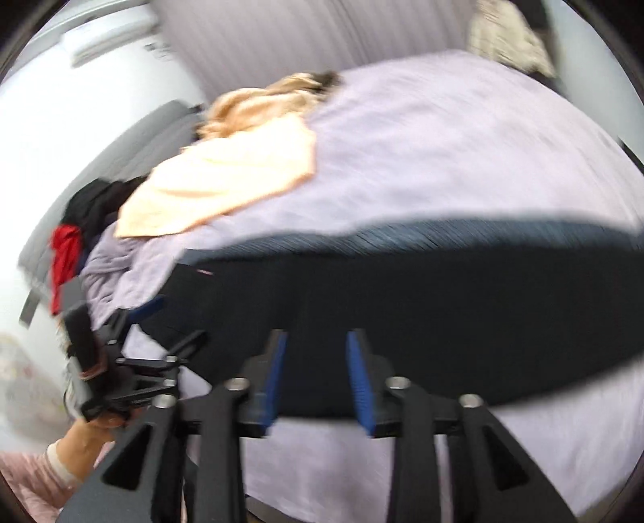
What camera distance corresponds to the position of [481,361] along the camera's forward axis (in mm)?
145

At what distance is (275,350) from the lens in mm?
100

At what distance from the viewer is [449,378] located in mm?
152

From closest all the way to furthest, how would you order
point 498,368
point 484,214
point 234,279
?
point 498,368, point 484,214, point 234,279

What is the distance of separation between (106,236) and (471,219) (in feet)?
3.182

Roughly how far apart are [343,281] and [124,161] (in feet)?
5.174

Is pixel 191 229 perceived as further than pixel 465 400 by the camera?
Yes

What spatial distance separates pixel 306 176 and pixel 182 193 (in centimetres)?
39.5

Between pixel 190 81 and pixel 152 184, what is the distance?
6.184ft

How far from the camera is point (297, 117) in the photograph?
2.234 feet

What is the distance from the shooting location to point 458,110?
374 mm

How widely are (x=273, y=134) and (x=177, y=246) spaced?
41.1 centimetres

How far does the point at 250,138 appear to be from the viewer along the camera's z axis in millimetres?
702

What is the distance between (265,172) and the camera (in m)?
0.504

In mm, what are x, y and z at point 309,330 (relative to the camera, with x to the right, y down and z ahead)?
(-6, 52, 228)

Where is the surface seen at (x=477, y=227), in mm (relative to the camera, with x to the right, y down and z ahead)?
(158, -47, 202)

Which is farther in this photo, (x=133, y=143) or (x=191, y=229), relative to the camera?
(x=133, y=143)

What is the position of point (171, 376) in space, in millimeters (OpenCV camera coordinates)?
(-131, 92, 185)

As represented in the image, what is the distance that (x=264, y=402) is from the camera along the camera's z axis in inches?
2.82

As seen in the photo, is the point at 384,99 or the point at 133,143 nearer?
the point at 384,99

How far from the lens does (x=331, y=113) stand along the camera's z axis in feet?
2.033

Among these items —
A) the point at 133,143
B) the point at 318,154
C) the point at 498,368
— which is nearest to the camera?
the point at 498,368

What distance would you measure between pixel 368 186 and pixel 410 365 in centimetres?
25.6
